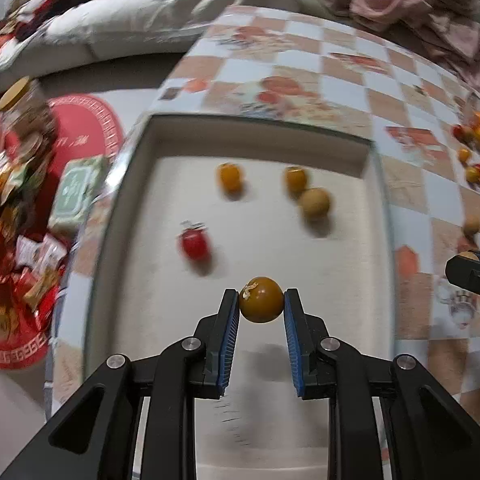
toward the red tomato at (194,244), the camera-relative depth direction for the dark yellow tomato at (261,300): farther
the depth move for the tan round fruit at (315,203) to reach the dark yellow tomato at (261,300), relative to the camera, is closer
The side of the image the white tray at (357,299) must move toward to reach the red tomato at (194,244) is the left.
